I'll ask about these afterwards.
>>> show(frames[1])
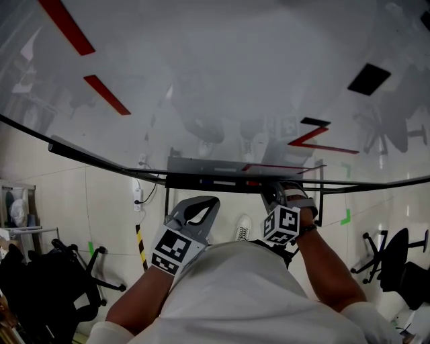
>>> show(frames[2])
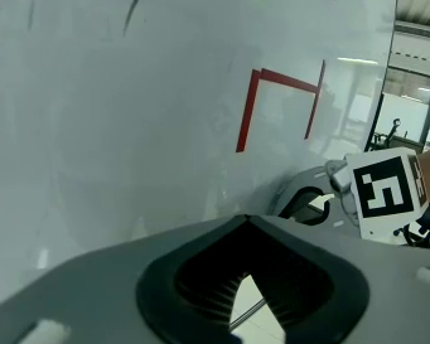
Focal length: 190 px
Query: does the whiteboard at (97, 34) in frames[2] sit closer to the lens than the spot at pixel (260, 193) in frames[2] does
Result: Yes.
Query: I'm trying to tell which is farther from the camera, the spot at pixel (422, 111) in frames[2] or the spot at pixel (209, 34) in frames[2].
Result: The spot at pixel (422, 111) in frames[2].
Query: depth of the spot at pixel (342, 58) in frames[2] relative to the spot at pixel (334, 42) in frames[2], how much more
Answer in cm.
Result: 3.4 centimeters.
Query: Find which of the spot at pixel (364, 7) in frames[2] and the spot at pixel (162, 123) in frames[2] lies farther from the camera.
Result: The spot at pixel (364, 7) in frames[2].
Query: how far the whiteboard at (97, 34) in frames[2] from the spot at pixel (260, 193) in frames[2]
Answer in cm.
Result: 23.0 centimeters.
